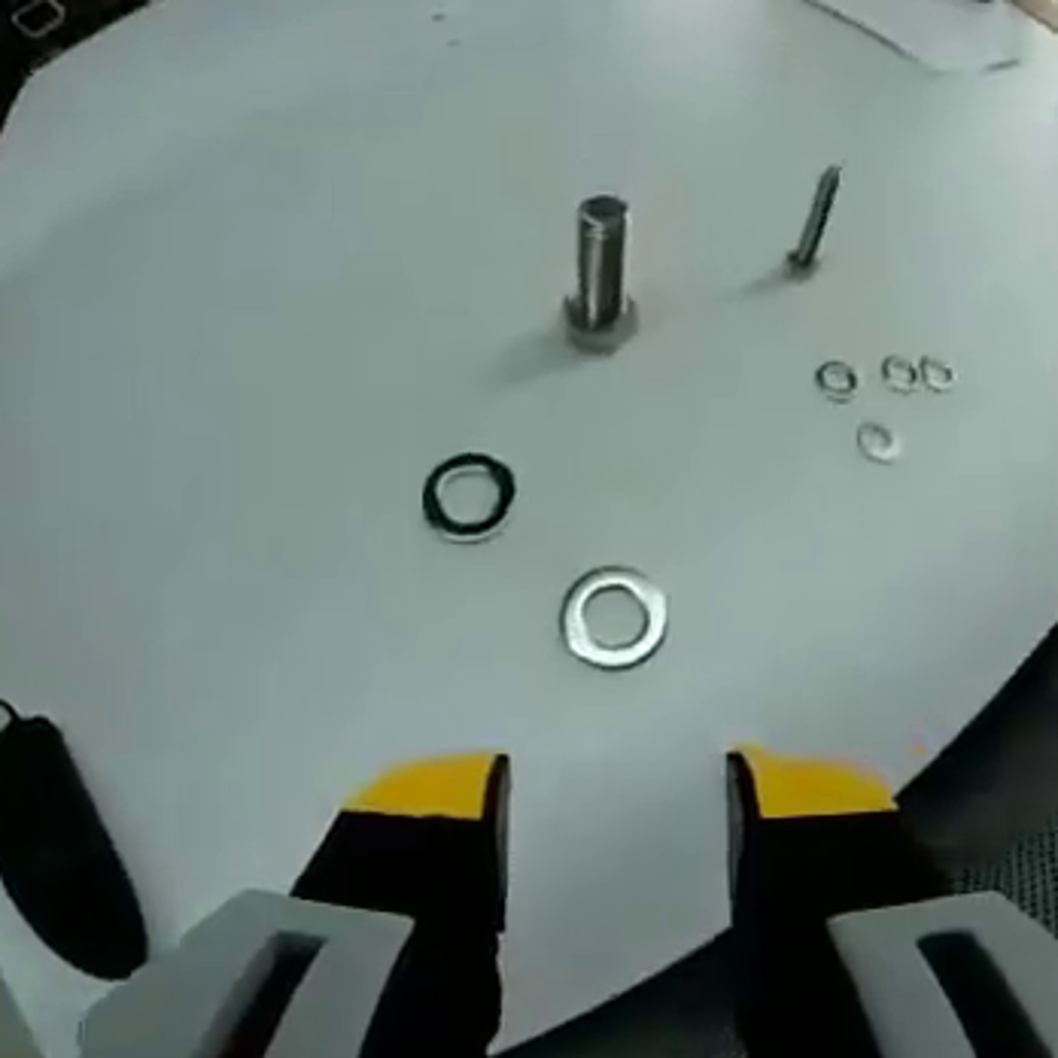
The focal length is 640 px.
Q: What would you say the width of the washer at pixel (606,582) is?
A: 3.6 centimeters
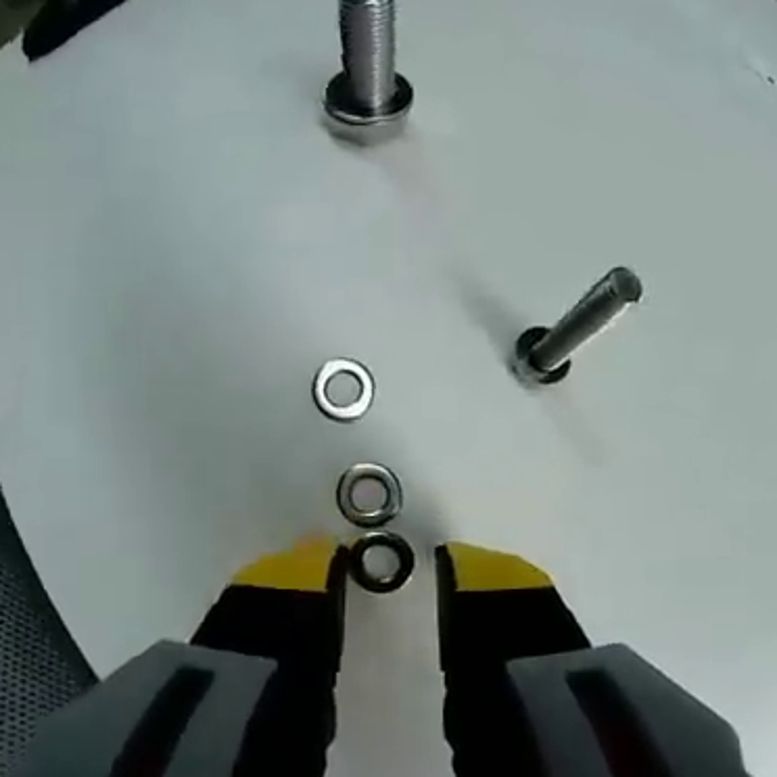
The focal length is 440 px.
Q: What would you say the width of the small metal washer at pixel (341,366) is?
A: 1.8 centimeters
